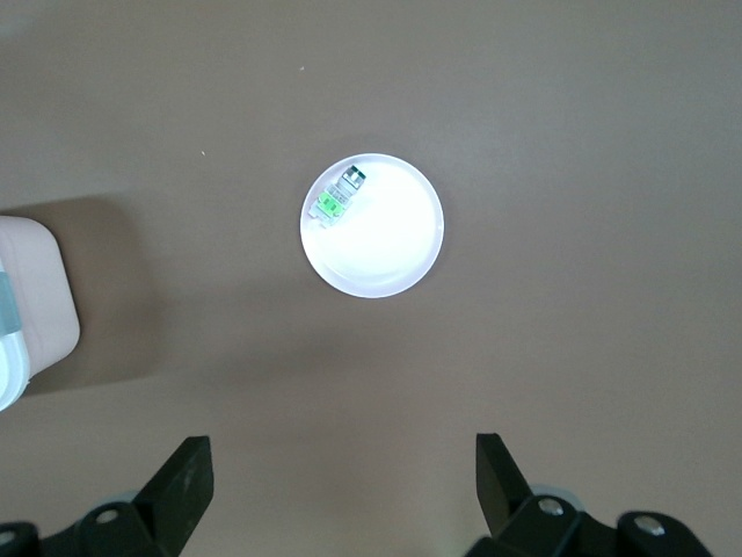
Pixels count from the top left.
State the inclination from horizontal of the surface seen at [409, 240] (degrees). 4
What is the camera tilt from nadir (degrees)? 9
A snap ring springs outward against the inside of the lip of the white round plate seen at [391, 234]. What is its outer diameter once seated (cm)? 17.4
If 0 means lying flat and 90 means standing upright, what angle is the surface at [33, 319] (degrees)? 76
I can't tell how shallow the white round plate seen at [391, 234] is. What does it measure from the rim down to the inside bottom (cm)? 1.3
